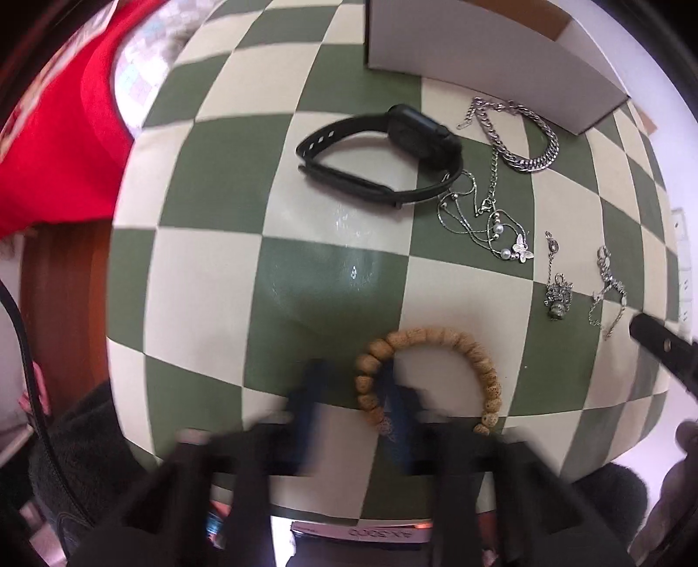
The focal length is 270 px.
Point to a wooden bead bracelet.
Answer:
[436,338]

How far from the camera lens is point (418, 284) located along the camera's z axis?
0.397 feet

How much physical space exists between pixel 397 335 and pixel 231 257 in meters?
0.09

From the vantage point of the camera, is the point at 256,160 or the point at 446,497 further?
the point at 256,160

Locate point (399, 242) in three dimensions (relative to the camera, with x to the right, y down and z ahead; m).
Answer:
(0.023, -0.025, 0.121)

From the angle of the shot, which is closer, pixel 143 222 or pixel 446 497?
pixel 446 497

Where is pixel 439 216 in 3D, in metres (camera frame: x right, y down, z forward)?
(0.043, -0.038, 0.121)

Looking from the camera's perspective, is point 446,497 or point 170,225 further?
point 170,225

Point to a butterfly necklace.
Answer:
(493, 227)

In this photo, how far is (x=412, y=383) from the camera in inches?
4.75

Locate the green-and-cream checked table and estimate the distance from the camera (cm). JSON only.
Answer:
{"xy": [210, 270], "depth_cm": 12.2}

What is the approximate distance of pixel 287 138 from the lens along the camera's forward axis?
0.403ft

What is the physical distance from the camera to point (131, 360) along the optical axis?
0.398 feet

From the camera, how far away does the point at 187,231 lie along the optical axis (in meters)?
0.12

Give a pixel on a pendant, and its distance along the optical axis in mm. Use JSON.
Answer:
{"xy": [558, 296], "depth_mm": 120}

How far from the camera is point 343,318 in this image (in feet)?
0.40

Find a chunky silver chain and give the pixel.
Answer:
(532,144)

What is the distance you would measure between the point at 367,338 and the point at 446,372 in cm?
4.3

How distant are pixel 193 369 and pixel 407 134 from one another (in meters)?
0.16

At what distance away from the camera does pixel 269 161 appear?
123mm

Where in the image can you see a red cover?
(52, 152)

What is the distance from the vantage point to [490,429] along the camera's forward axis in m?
0.12

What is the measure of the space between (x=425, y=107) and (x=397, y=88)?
0.070 ft
